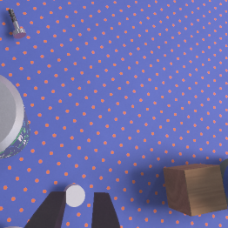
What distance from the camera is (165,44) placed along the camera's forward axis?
33.4 centimetres

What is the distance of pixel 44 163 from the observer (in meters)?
0.262

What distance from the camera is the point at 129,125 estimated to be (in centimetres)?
29.9

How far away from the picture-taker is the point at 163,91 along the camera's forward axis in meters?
0.322

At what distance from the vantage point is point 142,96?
311mm

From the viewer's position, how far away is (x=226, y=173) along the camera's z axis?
0.307 metres

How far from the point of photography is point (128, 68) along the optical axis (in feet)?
1.021
